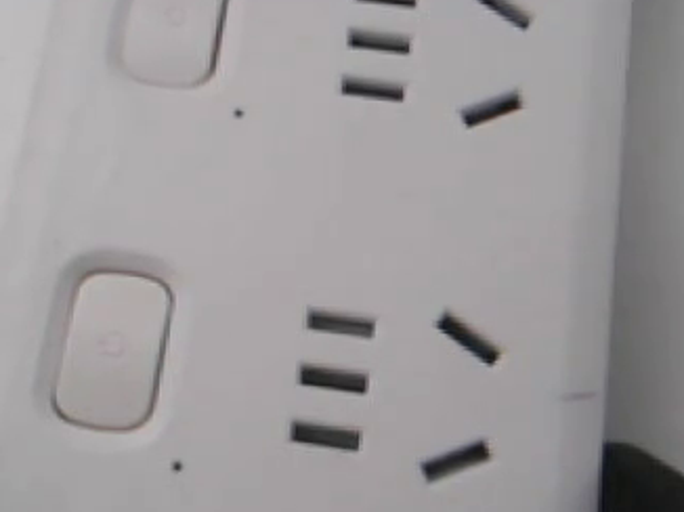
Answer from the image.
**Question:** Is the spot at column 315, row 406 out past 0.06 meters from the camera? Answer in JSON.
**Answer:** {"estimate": true}

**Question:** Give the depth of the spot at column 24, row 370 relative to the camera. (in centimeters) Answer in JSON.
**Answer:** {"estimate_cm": 11.0}

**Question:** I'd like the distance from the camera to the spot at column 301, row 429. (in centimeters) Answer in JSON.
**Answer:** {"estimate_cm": 11.0}

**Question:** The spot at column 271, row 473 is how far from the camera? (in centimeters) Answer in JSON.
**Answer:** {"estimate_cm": 10.8}

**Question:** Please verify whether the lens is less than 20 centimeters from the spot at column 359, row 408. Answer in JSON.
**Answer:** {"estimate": true}

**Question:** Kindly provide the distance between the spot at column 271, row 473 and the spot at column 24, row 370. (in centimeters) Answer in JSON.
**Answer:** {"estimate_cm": 2.9}

